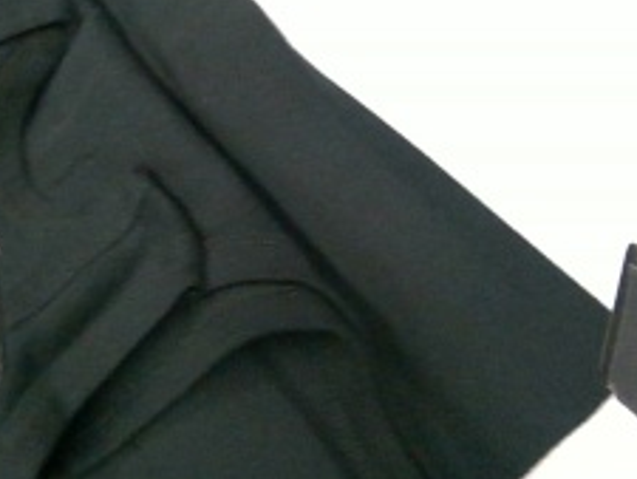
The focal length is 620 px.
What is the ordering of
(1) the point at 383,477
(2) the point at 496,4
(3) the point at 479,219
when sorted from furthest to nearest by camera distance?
(2) the point at 496,4 > (3) the point at 479,219 > (1) the point at 383,477

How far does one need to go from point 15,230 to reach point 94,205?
0.117ft

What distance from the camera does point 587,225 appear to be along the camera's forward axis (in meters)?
0.203

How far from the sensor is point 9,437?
7.00 inches

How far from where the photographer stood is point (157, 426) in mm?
194

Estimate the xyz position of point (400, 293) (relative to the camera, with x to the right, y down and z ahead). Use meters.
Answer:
(0.024, 0.016, 0.195)

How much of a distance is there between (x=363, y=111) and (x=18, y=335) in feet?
0.453

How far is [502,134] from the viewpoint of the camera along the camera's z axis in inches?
8.56

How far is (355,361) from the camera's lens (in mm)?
190

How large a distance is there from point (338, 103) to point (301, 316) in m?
0.083

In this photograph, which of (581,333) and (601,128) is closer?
(581,333)

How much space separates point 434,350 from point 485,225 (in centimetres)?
4.3

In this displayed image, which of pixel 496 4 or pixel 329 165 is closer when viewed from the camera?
pixel 329 165

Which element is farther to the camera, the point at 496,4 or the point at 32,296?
the point at 496,4

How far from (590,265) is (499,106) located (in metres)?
0.062

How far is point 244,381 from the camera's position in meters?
0.194

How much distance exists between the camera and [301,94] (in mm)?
221

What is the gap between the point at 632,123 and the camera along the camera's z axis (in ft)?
0.701

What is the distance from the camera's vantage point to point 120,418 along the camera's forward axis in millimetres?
194

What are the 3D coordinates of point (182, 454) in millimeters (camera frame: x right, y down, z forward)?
(-42, 66, 189)

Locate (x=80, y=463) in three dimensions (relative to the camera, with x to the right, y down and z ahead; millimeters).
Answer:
(-76, 71, 191)

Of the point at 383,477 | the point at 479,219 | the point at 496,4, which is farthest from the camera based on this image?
the point at 496,4

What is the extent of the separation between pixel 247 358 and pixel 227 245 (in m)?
0.037
